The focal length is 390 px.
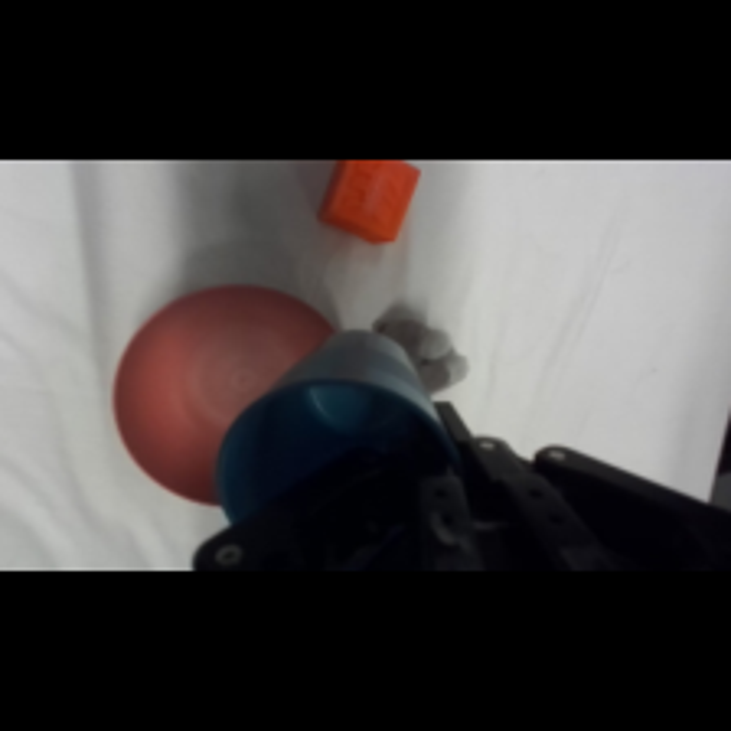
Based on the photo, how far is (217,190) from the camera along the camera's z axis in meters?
0.31

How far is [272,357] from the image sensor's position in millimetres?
348

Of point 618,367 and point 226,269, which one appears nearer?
point 226,269

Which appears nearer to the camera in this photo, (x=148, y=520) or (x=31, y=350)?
(x=31, y=350)

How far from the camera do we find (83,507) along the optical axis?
13.52 inches

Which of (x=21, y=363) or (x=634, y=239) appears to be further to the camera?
(x=634, y=239)

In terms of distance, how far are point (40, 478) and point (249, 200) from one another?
0.29 metres

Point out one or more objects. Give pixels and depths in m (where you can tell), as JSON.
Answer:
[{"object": "bowl", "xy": [194, 389], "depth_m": 0.334}, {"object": "cup", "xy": [327, 429]}]

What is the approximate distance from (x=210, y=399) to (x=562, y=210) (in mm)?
383

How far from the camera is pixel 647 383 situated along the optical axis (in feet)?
1.60

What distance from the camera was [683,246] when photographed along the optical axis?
1.465 ft

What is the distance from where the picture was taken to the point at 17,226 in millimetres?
282

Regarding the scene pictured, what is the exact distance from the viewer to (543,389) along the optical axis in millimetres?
445

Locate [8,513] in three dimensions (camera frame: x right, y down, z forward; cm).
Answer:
(-29.9, 12.0, 32.9)

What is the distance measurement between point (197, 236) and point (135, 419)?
0.488ft

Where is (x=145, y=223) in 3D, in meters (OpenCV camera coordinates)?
(-0.170, -0.113, 0.302)

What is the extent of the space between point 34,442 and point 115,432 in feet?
0.19

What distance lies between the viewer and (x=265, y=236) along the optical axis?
32.7cm
